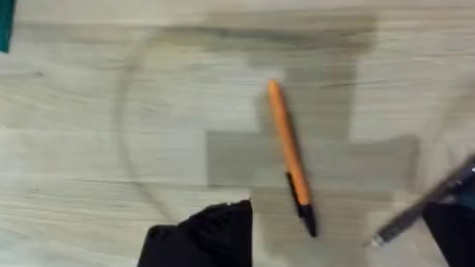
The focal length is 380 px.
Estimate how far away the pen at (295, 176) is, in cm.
34.2
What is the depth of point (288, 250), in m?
0.362
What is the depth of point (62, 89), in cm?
33.5
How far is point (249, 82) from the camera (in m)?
0.327
